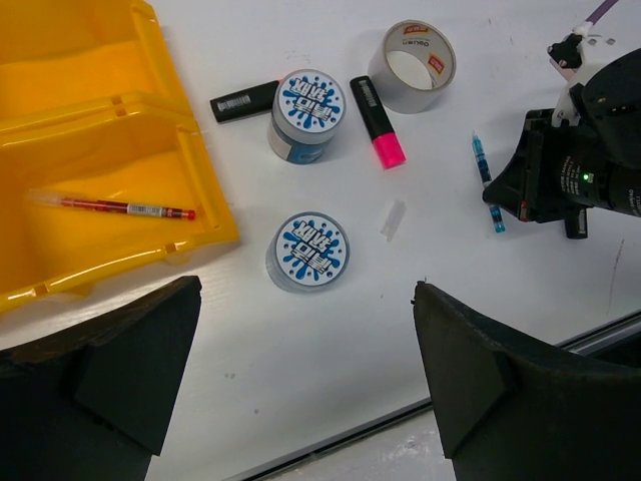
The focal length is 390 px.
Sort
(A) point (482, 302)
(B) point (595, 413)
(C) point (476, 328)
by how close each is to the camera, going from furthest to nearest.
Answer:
(A) point (482, 302) > (C) point (476, 328) > (B) point (595, 413)

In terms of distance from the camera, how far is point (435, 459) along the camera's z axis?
14.92 inches

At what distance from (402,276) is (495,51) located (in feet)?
1.044

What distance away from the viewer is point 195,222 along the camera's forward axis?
0.369 metres

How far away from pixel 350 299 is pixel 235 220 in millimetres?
136

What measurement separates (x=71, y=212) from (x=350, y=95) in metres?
0.300

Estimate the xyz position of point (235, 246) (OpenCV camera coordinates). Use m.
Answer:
(-0.081, 0.002, 0.376)

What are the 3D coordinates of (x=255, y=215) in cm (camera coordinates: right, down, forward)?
(-6.3, -2.7, 38.6)

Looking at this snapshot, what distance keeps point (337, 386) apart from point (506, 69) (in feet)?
1.418

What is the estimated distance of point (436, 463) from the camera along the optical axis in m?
0.379

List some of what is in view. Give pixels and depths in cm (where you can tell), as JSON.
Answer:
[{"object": "black marker", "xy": [243, 100], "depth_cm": 38.9}, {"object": "pink highlighter", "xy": [376, 121], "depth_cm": 41.7}, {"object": "small clear cap", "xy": [393, 218]}, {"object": "red pen", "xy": [125, 207], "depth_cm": 35.0}]

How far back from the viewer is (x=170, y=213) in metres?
0.358

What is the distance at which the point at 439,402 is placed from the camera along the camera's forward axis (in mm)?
116

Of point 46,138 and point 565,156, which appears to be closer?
point 46,138

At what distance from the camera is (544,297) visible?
0.444 meters

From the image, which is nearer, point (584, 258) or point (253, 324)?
point (253, 324)

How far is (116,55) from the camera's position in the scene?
378 millimetres

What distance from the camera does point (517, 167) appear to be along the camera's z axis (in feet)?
1.258
